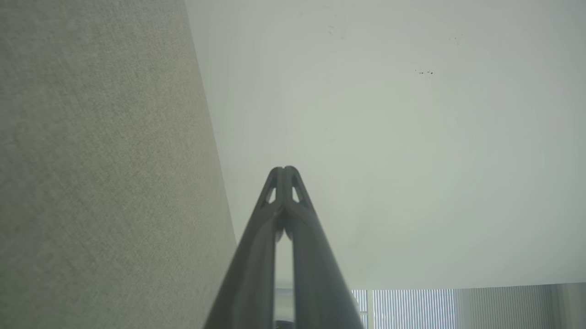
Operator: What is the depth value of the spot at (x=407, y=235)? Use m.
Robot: 0.928
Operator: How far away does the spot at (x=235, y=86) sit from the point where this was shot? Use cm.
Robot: 58.7
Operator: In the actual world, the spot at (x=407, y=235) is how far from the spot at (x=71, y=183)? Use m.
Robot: 1.057
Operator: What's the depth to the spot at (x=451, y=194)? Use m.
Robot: 0.790
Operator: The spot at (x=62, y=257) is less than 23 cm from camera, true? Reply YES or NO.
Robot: YES
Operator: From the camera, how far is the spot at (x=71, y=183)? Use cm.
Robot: 13.8
